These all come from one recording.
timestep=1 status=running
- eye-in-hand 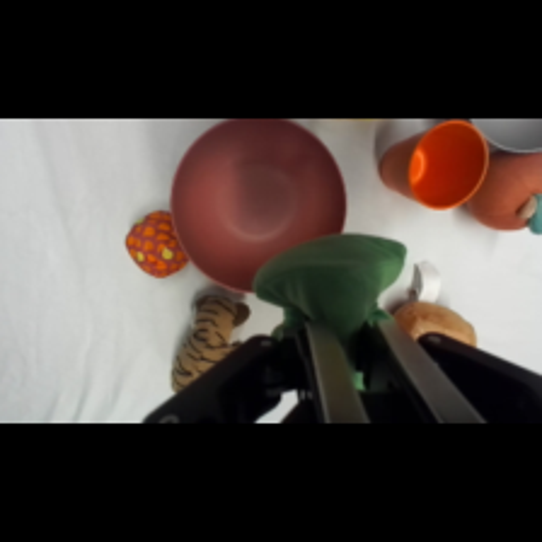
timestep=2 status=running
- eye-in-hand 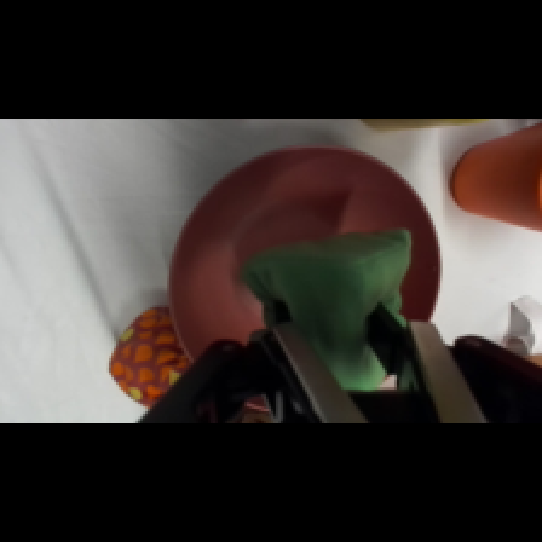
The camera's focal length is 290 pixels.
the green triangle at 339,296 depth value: 12.5 cm
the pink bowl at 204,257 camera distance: 20.1 cm
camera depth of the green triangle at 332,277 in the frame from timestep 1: 12.6 cm
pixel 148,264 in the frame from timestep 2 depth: 22.2 cm
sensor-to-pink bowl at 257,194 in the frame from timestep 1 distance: 34.1 cm
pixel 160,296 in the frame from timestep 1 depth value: 37.0 cm
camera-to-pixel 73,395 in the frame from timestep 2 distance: 23.8 cm
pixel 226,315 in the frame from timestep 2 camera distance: 22.3 cm
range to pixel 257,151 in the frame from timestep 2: 21.5 cm
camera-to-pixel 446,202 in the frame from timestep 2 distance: 25.0 cm
